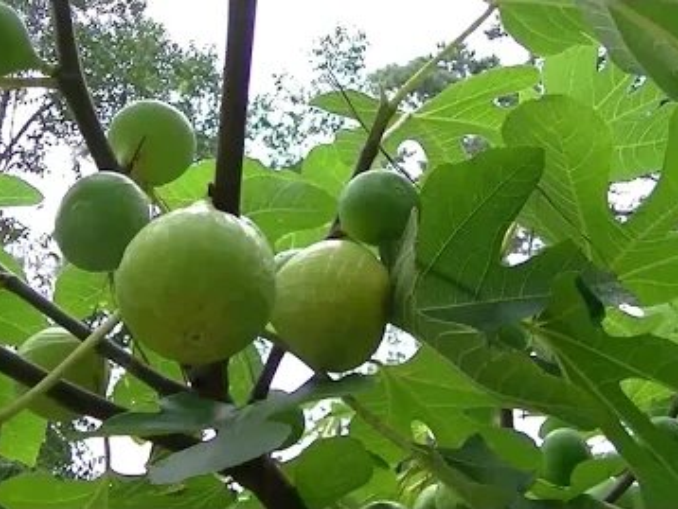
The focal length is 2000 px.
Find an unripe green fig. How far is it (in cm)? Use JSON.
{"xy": [196, 284], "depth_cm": 56.6}
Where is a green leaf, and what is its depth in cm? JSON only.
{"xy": [480, 279], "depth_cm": 59.8}
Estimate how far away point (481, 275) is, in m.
0.598
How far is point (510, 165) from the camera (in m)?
0.590
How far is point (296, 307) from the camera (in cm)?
60.4
